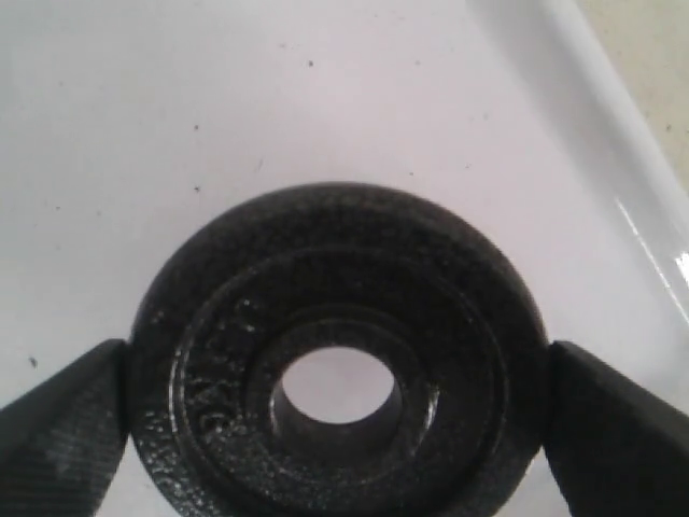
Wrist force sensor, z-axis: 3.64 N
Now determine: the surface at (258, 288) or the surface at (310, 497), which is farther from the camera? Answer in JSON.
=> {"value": "surface at (258, 288)"}
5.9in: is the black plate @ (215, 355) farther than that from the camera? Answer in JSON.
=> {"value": false}
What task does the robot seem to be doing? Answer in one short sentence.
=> It seems to be picking up or putting down a black ring-shaped disc at a white tray.
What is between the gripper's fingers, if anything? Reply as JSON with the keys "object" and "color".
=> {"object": "round disc with a center hole", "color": "black"}
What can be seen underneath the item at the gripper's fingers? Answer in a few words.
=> A white tray-like surface
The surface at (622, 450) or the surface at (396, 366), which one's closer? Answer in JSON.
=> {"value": "surface at (622, 450)"}
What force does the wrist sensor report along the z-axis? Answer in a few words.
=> 3.64 N
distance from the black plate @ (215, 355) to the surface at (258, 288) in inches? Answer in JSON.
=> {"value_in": 0.7}
